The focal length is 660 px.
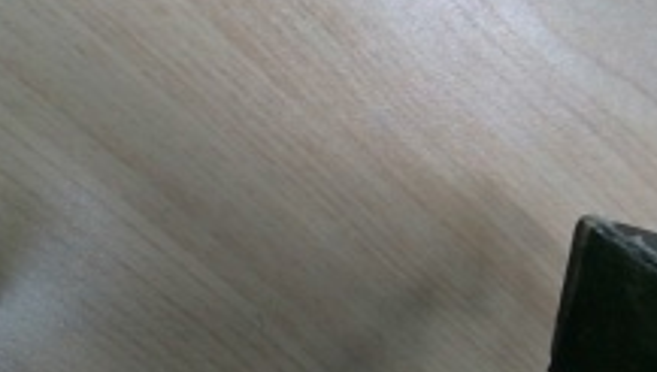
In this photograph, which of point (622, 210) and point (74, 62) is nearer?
point (74, 62)

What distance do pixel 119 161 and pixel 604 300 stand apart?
68 mm

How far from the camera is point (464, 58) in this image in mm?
103

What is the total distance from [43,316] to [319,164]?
0.05 metres

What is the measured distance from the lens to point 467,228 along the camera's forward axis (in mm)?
110

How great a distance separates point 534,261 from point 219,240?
5.2 centimetres

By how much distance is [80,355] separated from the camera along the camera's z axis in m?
0.10

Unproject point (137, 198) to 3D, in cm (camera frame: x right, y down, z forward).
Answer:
(-2.9, 0.2, 9.8)

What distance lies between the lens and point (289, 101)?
99 millimetres

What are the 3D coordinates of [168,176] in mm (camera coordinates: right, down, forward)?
(-24, -1, 98)

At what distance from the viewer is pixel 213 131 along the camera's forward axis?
98 mm

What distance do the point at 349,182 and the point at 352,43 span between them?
0.82 inches

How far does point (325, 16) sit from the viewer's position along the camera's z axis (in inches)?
3.80

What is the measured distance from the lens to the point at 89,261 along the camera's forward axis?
99mm

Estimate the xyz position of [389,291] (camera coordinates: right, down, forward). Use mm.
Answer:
(10, 17, 110)

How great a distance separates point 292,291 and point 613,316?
4.5cm

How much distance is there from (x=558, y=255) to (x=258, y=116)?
5.5cm

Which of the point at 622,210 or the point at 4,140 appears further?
the point at 622,210

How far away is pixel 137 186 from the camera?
97 millimetres

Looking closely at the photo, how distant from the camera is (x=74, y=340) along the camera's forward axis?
0.10 meters
